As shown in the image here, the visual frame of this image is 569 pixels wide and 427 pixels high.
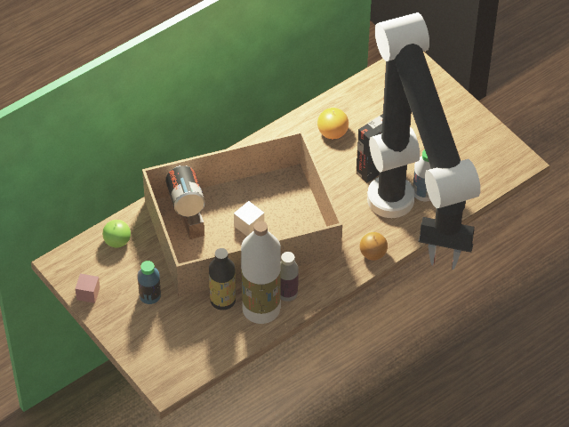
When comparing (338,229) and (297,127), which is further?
(297,127)

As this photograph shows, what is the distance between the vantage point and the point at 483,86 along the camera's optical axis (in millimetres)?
5942

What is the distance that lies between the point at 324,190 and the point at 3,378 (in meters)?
1.338

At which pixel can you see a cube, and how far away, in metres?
(247,218), 4.504 metres

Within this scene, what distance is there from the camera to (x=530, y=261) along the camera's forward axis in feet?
18.377

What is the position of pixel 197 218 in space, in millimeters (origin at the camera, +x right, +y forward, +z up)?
(-205, 4499, -12)

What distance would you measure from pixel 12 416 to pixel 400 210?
1.374 m

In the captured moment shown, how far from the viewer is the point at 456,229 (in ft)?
13.754

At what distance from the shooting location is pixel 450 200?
407.6 cm

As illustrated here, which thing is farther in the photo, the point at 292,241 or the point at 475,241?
the point at 475,241

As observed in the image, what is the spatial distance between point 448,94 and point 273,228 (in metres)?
0.618

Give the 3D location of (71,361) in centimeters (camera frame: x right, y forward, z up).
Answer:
(-58.9, 525.9, -40.9)

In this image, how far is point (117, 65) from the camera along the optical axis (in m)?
4.520

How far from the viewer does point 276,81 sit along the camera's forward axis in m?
4.998

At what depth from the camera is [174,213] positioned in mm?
4578

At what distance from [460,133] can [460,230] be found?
0.580 m

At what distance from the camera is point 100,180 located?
4.780 meters

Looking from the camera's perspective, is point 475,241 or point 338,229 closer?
point 338,229
